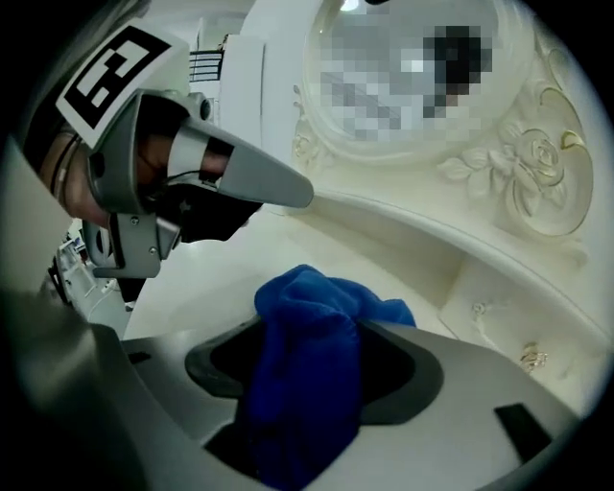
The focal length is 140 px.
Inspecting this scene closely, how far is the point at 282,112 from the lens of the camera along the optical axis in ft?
1.781

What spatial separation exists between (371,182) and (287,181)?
253mm

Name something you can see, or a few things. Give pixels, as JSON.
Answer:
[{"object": "cloth", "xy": [307, 356]}]

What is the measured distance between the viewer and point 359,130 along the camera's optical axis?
10.25 inches

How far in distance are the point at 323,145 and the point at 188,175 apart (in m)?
0.426

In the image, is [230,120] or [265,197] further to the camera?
[230,120]

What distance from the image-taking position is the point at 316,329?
0.249 feet

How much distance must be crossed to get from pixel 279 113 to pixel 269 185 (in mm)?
795

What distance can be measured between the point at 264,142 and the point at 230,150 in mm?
990

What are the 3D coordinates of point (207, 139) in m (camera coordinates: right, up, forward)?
(-0.051, 0.053, 0.054)

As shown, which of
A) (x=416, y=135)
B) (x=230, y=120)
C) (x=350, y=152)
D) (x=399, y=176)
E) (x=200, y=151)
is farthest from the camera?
(x=230, y=120)

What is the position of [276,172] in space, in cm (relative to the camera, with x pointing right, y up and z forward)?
(-2.1, 4.7, 8.5)

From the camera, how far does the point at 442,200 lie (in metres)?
0.171

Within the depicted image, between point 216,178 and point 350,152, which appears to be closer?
point 216,178

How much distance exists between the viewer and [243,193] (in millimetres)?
79

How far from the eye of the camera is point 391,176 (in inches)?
9.63

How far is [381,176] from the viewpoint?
10.29 inches

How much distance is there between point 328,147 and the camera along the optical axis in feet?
1.210
